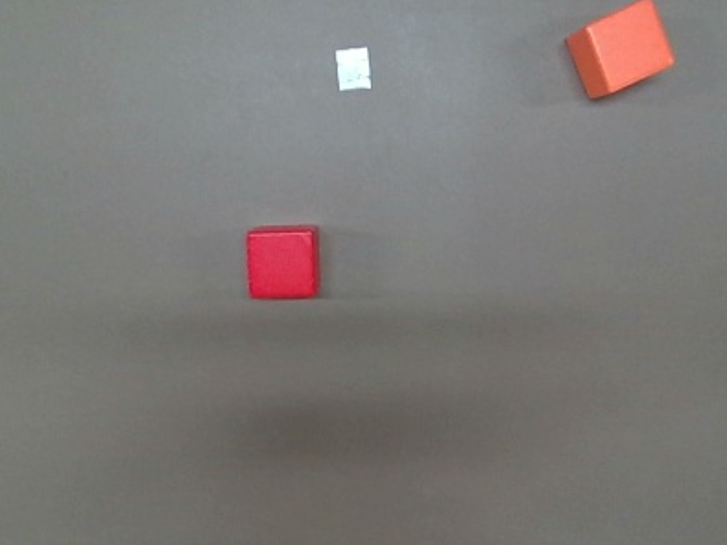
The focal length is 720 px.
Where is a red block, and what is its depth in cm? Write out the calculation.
Location: (279, 254)
Endpoints: (248, 262), (318, 262)
Size in the image = 318 - 248 = 70 px
Actual size ~ 5.2 cm
Distance = focal length * actual size / size in the image = 720 * 5.2 / 70 = 53.5 cm
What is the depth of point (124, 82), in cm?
54.6
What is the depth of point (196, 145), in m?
0.555
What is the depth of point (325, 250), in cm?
57.1
